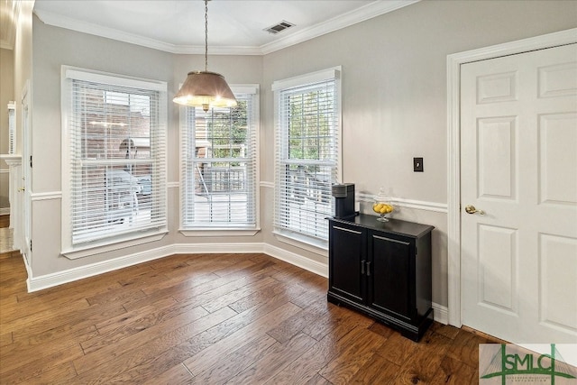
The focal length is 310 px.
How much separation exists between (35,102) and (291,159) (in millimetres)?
2690

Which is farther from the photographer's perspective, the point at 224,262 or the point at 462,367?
the point at 224,262

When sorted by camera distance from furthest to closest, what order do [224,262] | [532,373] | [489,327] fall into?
[224,262]
[489,327]
[532,373]

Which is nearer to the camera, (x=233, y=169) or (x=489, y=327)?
(x=489, y=327)

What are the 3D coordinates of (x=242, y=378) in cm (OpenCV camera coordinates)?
(-28, 115, 192)

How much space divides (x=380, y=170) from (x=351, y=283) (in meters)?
1.07

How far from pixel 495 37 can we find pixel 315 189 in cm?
208

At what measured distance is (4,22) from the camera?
4.86 metres

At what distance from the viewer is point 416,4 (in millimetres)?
2600

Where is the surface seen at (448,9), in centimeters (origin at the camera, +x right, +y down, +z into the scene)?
(125, -143, 242)

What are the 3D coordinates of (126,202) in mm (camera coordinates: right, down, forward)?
(-1970, 121, 3764)

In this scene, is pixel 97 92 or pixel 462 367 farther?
pixel 97 92

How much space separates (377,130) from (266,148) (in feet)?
5.39

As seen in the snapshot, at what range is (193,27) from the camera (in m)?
3.39

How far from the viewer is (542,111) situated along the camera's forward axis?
6.69ft

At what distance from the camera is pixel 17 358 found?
82.5 inches

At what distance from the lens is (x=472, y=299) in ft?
7.95

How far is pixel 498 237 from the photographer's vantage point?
2285 mm

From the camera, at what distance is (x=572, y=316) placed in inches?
79.0

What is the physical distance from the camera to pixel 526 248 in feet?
7.11

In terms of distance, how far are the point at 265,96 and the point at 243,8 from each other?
3.96 feet

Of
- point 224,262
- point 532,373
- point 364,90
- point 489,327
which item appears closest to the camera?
point 532,373

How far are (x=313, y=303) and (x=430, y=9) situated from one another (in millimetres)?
2714
